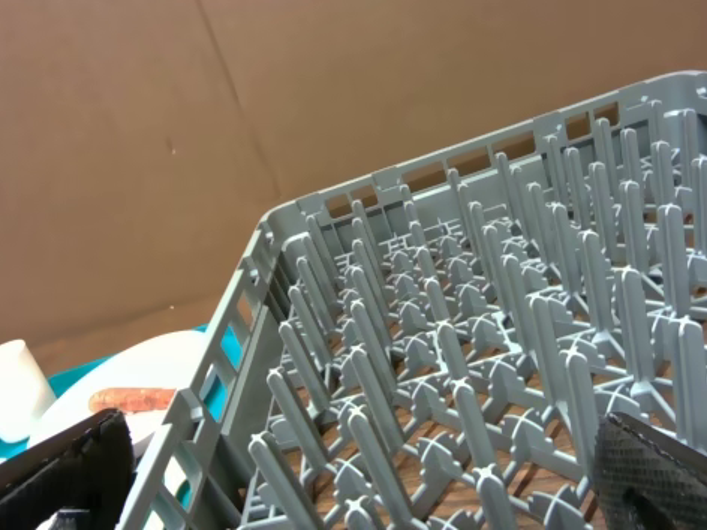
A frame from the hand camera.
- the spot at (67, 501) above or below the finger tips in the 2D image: below
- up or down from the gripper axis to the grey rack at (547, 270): down
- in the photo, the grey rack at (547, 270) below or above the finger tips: above
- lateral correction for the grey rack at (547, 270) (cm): right 16.3
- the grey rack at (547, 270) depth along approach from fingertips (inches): 12.5
